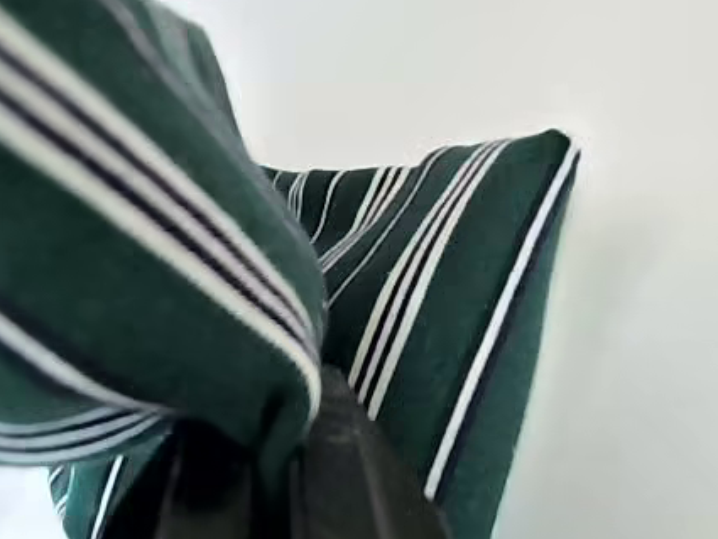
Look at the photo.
**Question:** If I'm looking through this camera, how far away is the spot at (x=208, y=186)? Give it in mm.
**Answer:** Roughly 61 mm.

**Question:** So how far away from us is the spot at (x=93, y=157) in this picture? Give it in mm.
**Answer:** Roughly 53 mm.

**Question:** Can you tell how far the spot at (x=59, y=384) is from the camera? Give it in mm.
**Answer:** Roughly 55 mm.

**Question:** How far is the spot at (x=154, y=315) from me, looking through this camera? Give it in mm.
**Answer:** Roughly 57 mm.

**Question:** How far away does the spot at (x=171, y=120) sit from the point where this was shot? Give it in mm.
**Answer:** Roughly 59 mm.

**Question:** please estimate depth for the spot at (x=223, y=130)
Give it in mm.
**Answer:** Roughly 66 mm.

